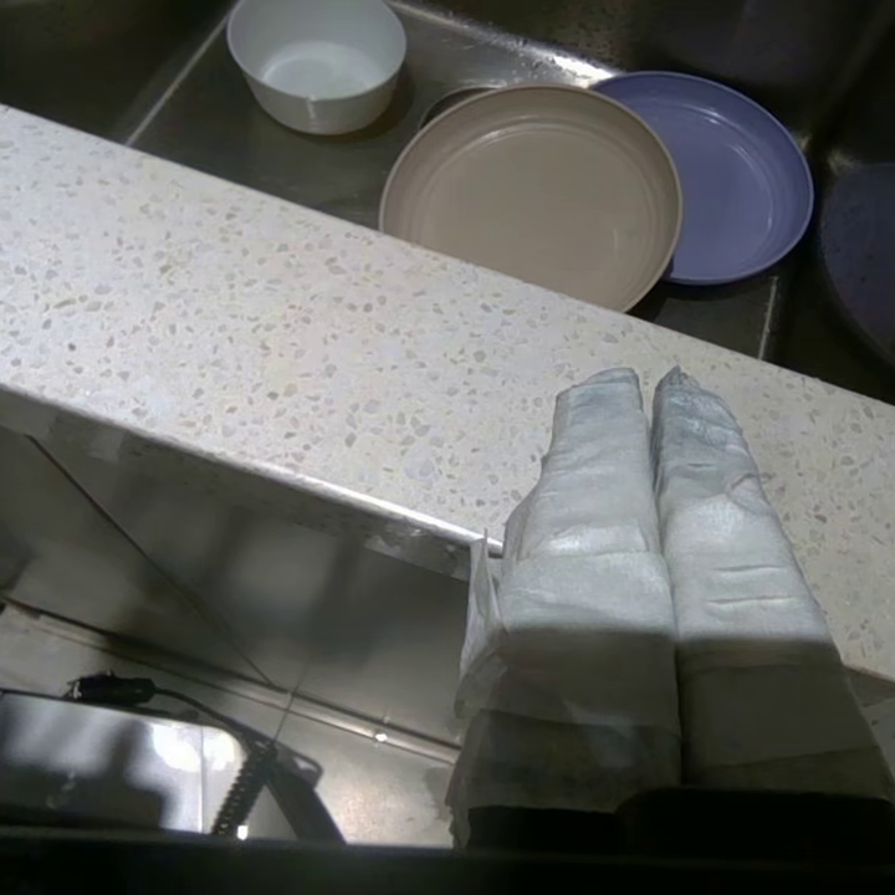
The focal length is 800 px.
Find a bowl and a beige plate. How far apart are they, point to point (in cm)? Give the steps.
Bowl: at (316, 47), depth ~ 60.7 cm
Beige plate: at (531, 188), depth ~ 56.0 cm
Offset in the image plane ~ 20.8 cm
Depth offset = 60.7 - 56.0 = 4.7 cm
Straight-line distance = sqrt(offset in the image plane**2 + depth offset**2) = sqrt(20.8**2 + 4.7**2) = 21.3 cm
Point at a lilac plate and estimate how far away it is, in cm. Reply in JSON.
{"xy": [730, 144], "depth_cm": 63.4}
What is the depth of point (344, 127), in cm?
58.5
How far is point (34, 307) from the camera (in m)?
0.257
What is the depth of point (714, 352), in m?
0.295
